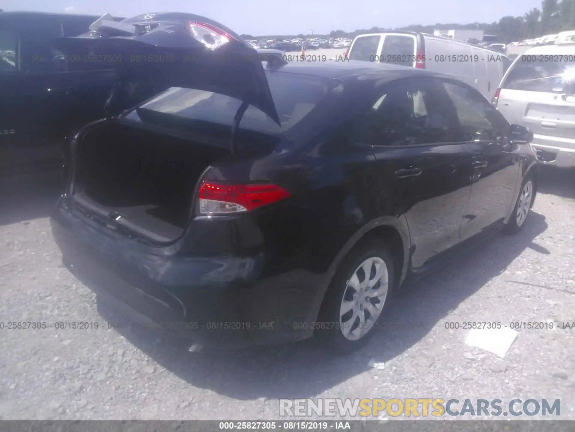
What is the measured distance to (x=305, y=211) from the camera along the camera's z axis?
2574mm

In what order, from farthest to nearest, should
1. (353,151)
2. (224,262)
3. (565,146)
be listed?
(565,146) > (353,151) > (224,262)

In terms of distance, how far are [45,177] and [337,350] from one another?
3.67m

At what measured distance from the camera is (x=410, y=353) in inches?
127

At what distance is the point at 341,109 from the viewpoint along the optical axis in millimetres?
2889

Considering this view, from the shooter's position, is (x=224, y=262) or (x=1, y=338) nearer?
(x=224, y=262)

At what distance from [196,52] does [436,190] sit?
1.84 metres

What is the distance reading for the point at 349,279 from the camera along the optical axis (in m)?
2.94

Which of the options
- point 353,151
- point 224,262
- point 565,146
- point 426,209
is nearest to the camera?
point 224,262

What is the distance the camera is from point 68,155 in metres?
3.29

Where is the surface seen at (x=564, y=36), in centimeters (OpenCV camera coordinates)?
(468, -303, 870)

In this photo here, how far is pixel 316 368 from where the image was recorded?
3.03 m

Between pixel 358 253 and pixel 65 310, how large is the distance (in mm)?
2042

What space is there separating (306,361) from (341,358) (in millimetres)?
217

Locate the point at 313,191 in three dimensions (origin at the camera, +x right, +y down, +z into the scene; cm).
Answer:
(13, -12, 261)

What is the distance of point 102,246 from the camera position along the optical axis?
279 centimetres

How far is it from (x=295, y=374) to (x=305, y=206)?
104 cm

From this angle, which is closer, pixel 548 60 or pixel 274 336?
pixel 274 336

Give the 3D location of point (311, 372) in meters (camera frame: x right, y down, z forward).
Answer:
(0.14, 0.91, 2.99)

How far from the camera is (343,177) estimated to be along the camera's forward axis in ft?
9.07

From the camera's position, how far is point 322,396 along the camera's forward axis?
111 inches

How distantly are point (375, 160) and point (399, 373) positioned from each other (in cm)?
125

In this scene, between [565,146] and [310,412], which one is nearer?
[310,412]
